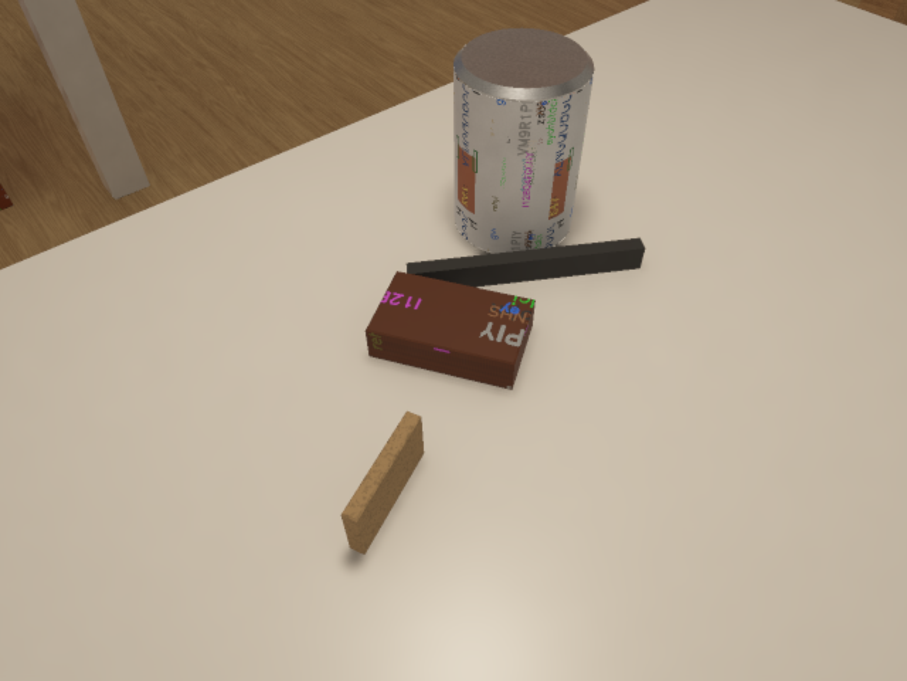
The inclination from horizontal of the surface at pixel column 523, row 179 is 90 deg.
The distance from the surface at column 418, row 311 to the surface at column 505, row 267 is 65 mm.
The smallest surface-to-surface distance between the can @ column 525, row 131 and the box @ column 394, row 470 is 142 mm.
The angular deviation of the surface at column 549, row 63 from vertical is 90 deg.
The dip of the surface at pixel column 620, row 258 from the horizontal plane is 89 deg.
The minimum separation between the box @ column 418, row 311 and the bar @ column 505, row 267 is 4 mm.
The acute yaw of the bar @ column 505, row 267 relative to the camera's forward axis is 82 deg.
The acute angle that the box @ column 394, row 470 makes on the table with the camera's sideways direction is 65 deg.
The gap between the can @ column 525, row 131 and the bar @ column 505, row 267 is 8 mm.
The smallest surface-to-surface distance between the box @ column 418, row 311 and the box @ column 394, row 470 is 48 mm.
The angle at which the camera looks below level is 49 deg.
